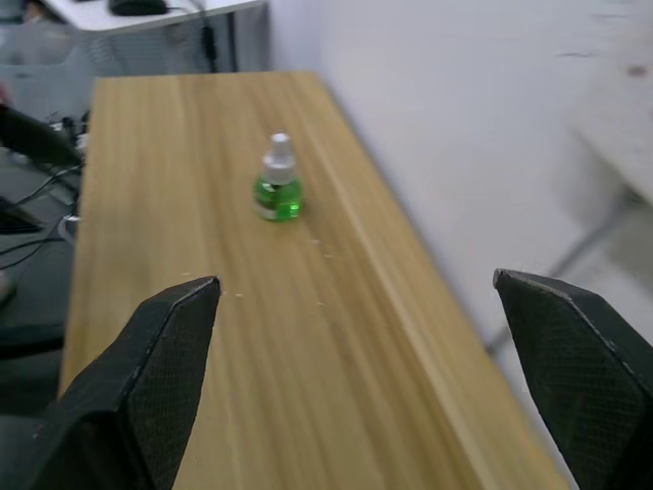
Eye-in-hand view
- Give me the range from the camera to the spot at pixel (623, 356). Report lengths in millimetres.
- The camera is 61mm from the spot at pixel (623, 356).
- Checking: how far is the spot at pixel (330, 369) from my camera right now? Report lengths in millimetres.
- The camera is 310mm from the spot at pixel (330, 369).
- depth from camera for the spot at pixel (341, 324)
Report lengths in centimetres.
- About 33.9cm from the camera.
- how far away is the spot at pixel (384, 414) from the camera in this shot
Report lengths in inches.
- That's 11.5in.
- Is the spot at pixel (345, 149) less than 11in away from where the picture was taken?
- no
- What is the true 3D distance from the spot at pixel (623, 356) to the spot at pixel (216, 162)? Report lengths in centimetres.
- About 44.4cm, straight-line.
